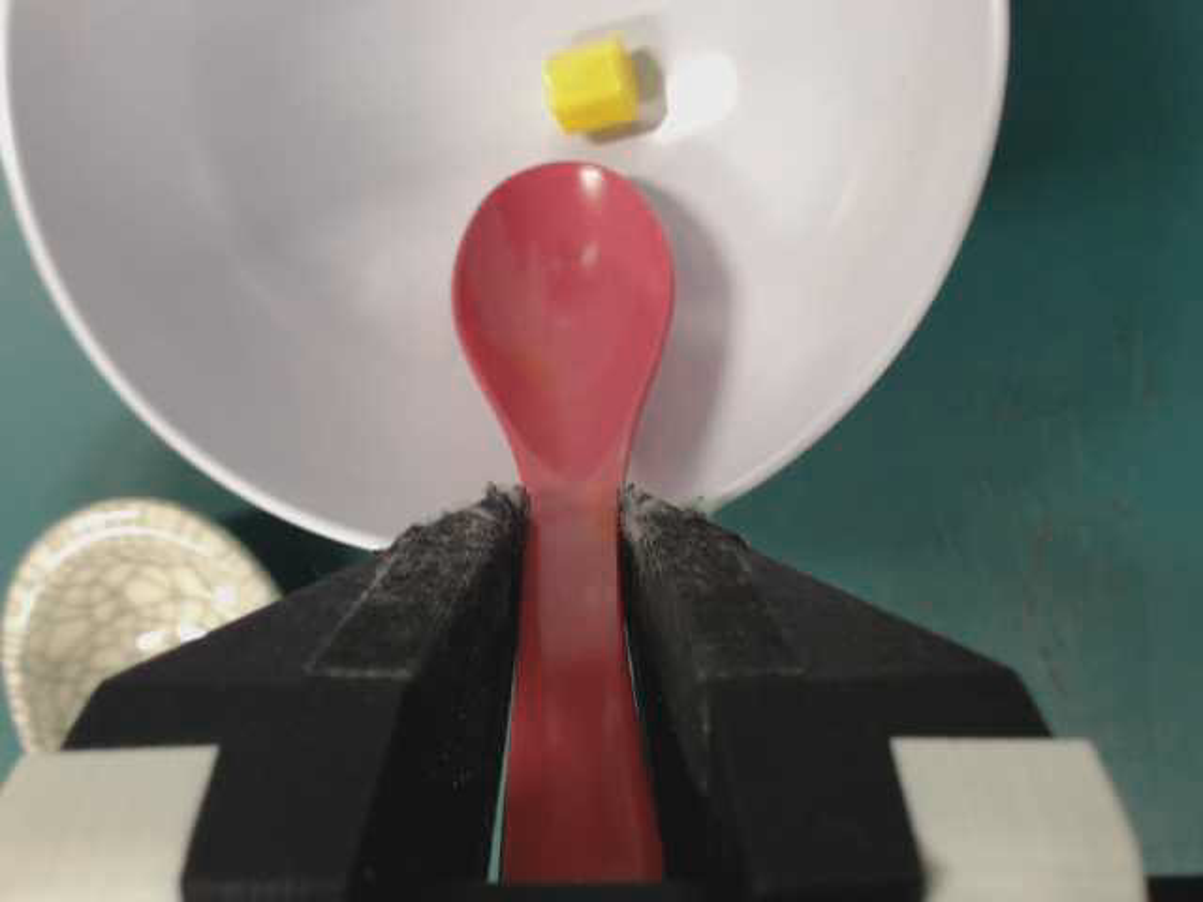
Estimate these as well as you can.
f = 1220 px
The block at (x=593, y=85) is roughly 1.7 cm across.
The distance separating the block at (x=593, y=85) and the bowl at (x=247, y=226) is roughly 6.7 cm.
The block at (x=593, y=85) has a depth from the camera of 22.2 cm.
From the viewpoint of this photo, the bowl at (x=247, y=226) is 21.8 cm away.
